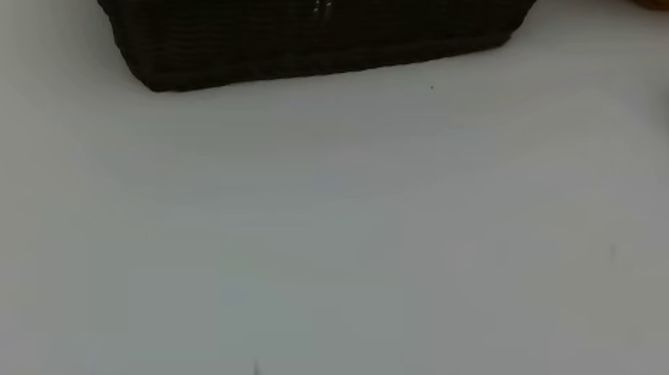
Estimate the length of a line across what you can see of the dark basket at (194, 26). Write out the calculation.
True size ≈ 24.7 cm
Edge pixels: (113, 27), (517, 27)
Size in pixels = 517 - 113 = 404 px
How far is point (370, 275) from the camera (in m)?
0.450
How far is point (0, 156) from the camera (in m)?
0.499
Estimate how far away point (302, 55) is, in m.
0.517
